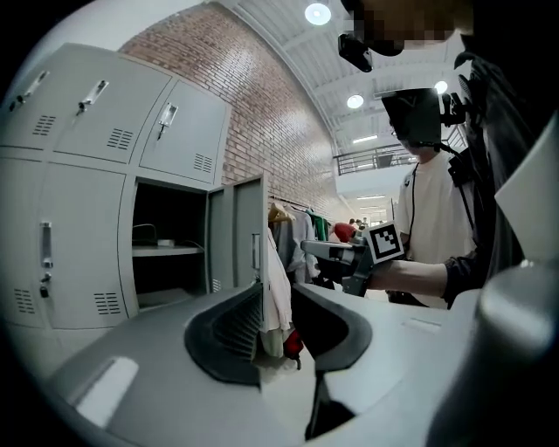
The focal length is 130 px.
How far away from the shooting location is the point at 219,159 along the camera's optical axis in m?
0.472

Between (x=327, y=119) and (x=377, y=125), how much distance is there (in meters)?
1.707

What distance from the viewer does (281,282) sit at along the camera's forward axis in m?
0.825

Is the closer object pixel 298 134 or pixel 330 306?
pixel 330 306

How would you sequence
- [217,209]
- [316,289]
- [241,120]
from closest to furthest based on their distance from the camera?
[316,289] < [217,209] < [241,120]

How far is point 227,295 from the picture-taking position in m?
0.075

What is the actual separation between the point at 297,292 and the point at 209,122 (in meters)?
0.638

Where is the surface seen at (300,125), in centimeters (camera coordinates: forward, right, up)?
(206.5, 36.0, 176.5)

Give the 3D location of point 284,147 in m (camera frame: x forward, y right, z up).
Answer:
(1.610, 0.055, 0.987)

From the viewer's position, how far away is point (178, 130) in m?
0.330

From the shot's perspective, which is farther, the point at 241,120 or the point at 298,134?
the point at 298,134

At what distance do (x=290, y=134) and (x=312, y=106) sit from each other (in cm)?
215.4

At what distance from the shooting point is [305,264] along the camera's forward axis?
107.5cm

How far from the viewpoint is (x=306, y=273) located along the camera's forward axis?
1.078 meters

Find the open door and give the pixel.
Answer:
(237,236)

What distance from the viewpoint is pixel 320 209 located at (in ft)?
7.947

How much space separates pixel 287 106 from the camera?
1802mm

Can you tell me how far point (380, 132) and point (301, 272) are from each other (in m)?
5.055
